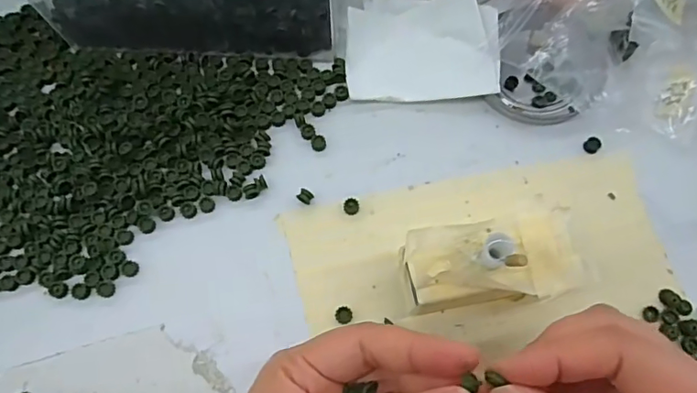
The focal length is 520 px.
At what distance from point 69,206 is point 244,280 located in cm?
10.7

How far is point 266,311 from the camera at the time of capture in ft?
0.890

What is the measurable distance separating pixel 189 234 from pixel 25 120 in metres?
0.124

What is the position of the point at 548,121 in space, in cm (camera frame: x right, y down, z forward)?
(11.8, -4.4, 30.4)

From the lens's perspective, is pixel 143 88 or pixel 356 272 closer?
pixel 356 272

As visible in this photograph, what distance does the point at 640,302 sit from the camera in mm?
266

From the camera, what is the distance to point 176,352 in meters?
0.265

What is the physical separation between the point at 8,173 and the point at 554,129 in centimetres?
31.8

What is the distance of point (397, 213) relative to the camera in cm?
28.9

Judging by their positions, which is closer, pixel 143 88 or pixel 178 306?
pixel 178 306

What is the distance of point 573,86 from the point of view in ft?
1.017

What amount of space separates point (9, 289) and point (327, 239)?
172 millimetres

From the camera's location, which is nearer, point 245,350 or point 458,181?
point 245,350

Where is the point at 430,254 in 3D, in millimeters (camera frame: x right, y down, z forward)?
(38, 27, 241)

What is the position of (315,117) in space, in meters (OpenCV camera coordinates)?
(-0.020, -0.047, 0.310)

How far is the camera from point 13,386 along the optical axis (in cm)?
26.1

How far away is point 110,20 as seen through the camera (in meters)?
0.303

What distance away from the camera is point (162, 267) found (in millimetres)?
282

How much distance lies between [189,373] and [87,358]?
5.5cm

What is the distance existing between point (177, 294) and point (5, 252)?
9.9cm

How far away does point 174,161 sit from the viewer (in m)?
0.296
